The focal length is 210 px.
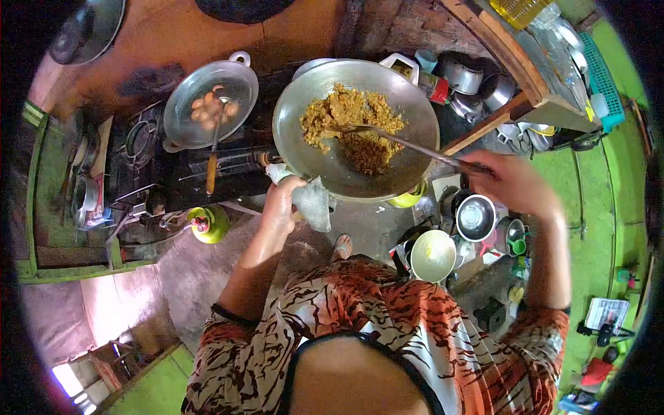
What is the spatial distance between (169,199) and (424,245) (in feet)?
4.758

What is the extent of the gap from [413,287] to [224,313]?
32.3 cm

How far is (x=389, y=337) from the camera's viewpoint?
0.187 meters

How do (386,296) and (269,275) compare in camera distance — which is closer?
(386,296)

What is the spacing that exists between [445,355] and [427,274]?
133.9cm

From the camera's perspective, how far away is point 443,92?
74.5 cm

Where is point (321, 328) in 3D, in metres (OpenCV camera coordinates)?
(-0.016, 0.137, 0.204)

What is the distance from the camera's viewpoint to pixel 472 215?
1317 mm

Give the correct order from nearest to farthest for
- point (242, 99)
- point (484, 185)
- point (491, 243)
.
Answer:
point (484, 185)
point (242, 99)
point (491, 243)

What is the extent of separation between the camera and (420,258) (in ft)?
4.331

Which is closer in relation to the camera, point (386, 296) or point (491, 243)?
point (386, 296)

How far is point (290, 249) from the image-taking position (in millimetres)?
1324

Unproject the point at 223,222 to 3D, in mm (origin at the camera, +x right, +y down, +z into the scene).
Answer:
(-748, 129, 1259)

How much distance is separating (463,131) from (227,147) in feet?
3.664

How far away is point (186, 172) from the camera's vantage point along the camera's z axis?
0.642 metres

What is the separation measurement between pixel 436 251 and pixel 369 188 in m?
1.072

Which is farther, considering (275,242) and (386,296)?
(275,242)

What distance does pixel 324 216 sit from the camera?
1.207 ft

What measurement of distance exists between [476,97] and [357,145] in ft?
2.937

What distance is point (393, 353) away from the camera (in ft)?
0.543

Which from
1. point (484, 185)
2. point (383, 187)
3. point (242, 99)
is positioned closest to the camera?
point (484, 185)

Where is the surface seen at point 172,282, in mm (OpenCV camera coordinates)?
(-1218, 592, 1151)

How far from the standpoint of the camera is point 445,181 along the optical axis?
5.228 feet
